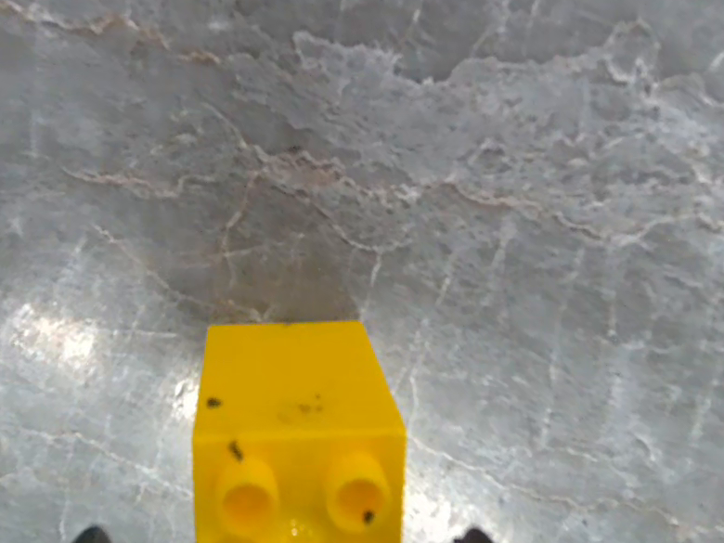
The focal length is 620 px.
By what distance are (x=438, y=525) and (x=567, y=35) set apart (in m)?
0.101

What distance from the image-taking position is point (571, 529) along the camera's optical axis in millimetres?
155

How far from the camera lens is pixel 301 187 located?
0.119 m

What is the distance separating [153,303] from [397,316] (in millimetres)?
50

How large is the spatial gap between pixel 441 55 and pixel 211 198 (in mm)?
51

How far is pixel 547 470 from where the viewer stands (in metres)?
0.149

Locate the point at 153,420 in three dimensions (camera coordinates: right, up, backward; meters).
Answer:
(-0.044, -0.029, -0.129)

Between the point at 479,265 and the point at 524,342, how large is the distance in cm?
1.9

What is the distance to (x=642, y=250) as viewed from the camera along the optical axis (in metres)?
0.137

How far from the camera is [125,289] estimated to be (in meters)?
0.119

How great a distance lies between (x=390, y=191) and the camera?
0.403 ft

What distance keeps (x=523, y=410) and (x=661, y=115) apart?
6.4 centimetres

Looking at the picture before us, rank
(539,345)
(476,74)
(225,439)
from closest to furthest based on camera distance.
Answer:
(225,439)
(476,74)
(539,345)

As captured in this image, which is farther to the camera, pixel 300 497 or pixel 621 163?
pixel 621 163

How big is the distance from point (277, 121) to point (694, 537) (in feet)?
0.435

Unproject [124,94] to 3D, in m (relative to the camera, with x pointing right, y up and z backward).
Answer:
(-0.044, 0.031, -0.108)

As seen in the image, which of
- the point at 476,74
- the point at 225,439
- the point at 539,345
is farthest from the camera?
the point at 539,345

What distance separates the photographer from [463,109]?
121 mm

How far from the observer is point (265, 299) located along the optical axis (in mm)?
125

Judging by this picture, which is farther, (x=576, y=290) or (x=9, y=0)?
(x=576, y=290)

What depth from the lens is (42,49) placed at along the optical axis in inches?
4.04

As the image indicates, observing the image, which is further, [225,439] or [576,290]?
[576,290]

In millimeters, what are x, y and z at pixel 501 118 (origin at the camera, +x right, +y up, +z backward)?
(26, 28, -123)
